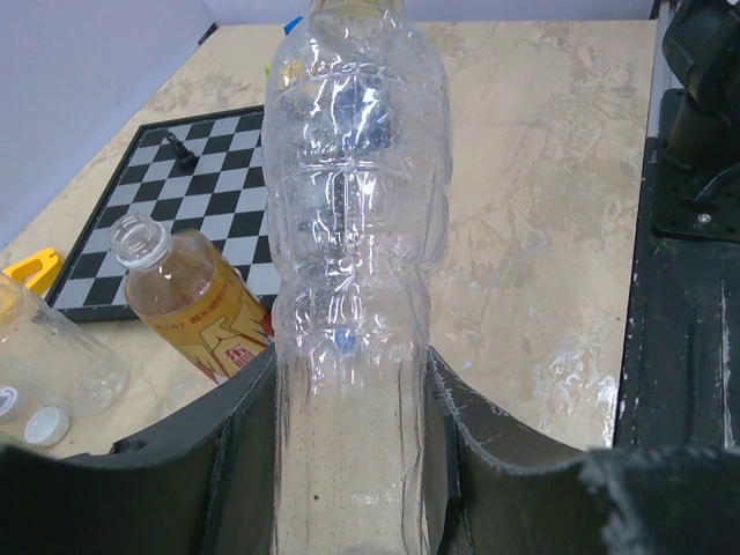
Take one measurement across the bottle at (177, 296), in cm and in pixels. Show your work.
Real size: about 5.9 cm
Opposite edges: (146, 323), (222, 258)
Apparent size = sqrt((222 - 146)^2 + (323 - 258)^2) = 100 px
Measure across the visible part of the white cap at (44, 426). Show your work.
Real size: about 3.4 cm
Opposite edges: (26, 426), (68, 426)
Apparent size = 68 - 26 = 42 px
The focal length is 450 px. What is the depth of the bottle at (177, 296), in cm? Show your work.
Depth = focal length * real size / apparent size = 450 * 5.9 / 100 = 26.6 cm
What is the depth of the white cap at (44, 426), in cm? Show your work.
Depth = focal length * real size / apparent size = 450 * 3.4 / 42 = 36.4 cm
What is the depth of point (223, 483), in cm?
8.0
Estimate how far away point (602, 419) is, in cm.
31.4
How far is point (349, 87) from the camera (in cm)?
11.8
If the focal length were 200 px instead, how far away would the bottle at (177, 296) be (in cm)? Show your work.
Depth = focal length * real size / apparent size = 200 * 5.9 / 100 = 11.8 cm
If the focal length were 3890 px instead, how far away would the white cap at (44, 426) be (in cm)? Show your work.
Depth = focal length * real size / apparent size = 3890 * 3.4 / 42 = 314.9 cm
